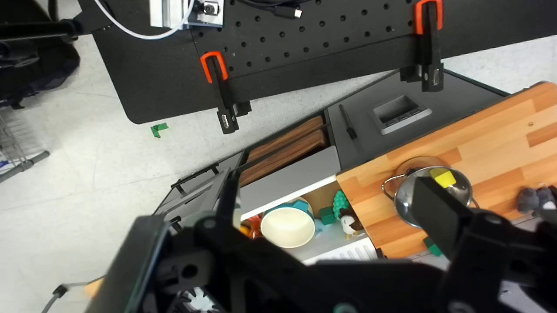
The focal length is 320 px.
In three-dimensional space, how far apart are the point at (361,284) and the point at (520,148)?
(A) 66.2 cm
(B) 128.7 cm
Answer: A
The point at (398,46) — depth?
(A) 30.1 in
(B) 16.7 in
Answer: B
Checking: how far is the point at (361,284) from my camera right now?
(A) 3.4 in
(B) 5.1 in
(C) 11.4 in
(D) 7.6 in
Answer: A
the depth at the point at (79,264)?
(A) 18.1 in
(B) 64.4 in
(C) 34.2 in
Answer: B
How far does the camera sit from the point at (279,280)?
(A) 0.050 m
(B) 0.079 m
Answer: B
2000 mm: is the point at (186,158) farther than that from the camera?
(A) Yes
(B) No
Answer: B
